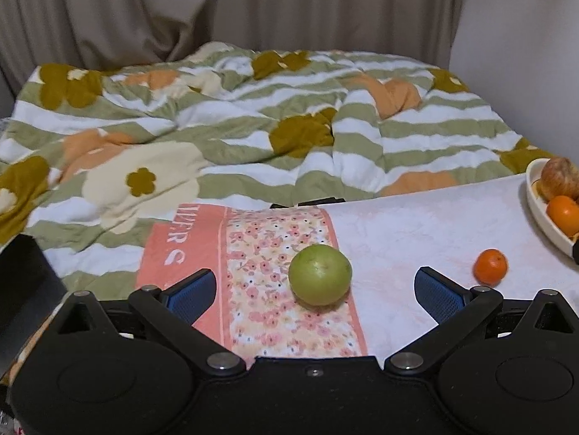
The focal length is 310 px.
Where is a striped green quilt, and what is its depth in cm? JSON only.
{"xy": [99, 157], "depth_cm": 59.7}
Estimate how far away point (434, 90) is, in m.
0.99
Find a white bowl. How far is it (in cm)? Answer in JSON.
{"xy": [564, 244], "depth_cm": 28.5}
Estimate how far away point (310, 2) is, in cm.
113.5
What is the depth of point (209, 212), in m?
0.36
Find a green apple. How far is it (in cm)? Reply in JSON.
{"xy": [319, 274], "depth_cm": 23.8}
